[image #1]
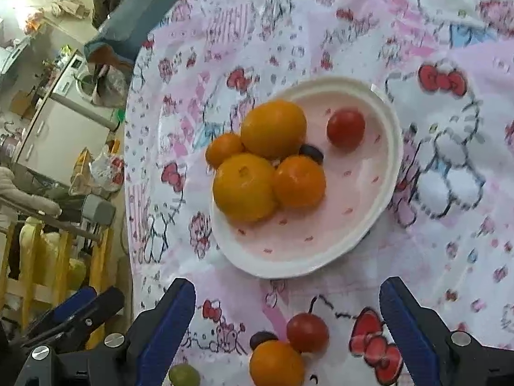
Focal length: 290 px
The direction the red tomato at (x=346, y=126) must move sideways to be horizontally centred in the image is left.
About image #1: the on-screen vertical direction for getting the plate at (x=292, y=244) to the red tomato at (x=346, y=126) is up
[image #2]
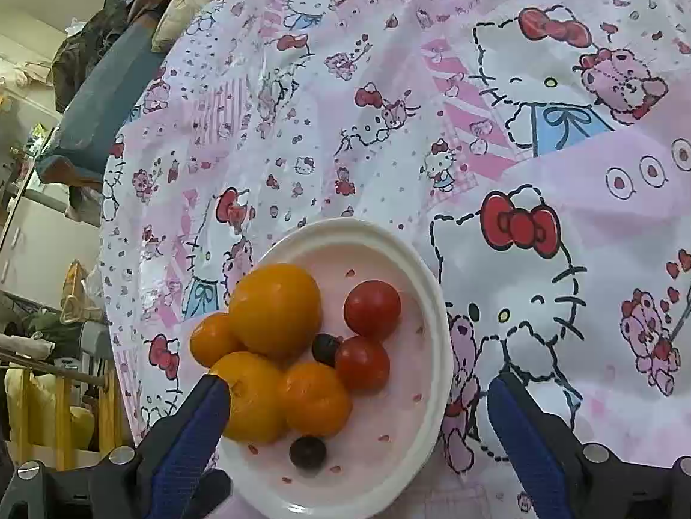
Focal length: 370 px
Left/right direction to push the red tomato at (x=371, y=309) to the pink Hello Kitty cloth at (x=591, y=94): right.
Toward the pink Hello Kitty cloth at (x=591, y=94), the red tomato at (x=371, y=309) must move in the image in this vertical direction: up.
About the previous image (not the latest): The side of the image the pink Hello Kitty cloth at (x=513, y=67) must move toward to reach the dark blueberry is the left.
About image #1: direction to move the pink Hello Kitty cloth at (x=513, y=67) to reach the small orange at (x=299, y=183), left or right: left
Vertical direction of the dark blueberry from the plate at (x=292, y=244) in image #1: down
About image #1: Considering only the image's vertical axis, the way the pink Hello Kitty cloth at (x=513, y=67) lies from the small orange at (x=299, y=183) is up.
